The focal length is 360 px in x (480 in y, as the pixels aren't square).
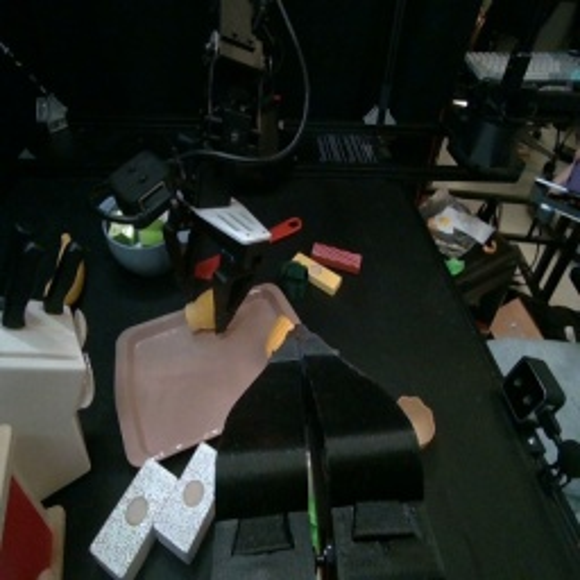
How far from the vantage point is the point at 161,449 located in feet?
1.160

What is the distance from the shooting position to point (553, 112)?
0.779 m

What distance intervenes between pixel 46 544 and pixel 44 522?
0.50 inches

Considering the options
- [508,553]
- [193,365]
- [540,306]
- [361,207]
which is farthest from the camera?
[540,306]

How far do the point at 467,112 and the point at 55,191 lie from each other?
2.604 ft

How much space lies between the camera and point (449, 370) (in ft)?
1.448

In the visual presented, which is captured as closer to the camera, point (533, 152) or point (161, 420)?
point (161, 420)

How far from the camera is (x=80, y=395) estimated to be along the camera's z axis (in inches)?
11.44

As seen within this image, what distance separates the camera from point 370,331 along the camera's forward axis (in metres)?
0.469

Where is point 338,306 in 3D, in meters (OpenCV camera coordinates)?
(0.066, 0.015, 0.492)

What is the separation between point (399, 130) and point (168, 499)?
2.398 ft

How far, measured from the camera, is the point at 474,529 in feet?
1.100

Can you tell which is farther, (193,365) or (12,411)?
(193,365)

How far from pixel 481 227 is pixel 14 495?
3.260 feet

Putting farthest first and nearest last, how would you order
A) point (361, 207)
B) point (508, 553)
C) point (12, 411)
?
point (361, 207), point (508, 553), point (12, 411)

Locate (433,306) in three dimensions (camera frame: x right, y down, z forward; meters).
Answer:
(0.203, 0.015, 0.504)

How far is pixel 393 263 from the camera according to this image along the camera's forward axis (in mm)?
552

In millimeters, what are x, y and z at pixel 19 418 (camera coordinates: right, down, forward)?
(-206, 71, 266)

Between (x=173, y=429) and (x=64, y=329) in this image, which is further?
(x=173, y=429)

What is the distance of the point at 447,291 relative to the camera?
526 mm

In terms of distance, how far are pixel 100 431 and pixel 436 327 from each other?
0.418m

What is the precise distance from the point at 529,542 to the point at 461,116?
0.633 metres

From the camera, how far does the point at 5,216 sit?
557 mm
